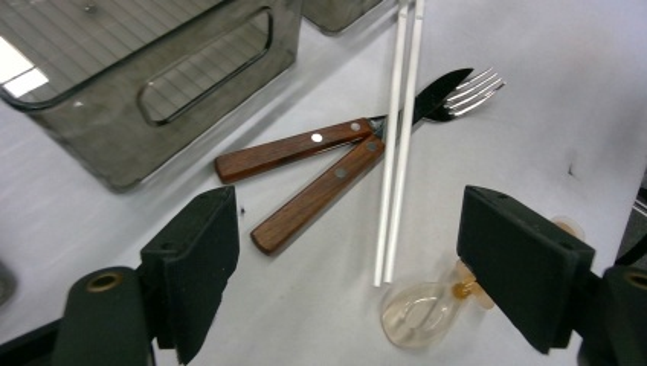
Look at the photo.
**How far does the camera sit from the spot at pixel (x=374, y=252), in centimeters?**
approximately 18.7 centimeters

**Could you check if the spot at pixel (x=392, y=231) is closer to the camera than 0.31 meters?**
yes

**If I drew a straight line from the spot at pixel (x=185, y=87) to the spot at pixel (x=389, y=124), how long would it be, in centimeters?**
approximately 13.4 centimeters

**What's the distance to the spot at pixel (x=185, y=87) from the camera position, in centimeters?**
approximately 21.3 centimeters

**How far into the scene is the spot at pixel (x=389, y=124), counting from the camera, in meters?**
approximately 0.213 meters

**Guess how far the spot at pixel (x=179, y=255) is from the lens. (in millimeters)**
approximately 67 millimeters

